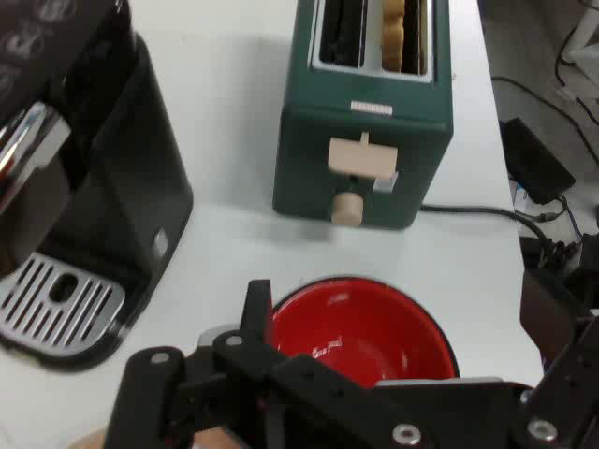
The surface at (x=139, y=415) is 14.1 in above the table.
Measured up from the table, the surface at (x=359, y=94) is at 6.3 in.
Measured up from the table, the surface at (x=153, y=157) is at 4.8 in.
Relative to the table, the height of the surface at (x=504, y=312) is 0.0 in.
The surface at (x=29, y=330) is 0.8 in above the table.
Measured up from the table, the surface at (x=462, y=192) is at 0.0 in.
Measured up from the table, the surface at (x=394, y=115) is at 6.3 in.
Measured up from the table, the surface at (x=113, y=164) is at 6.6 in.
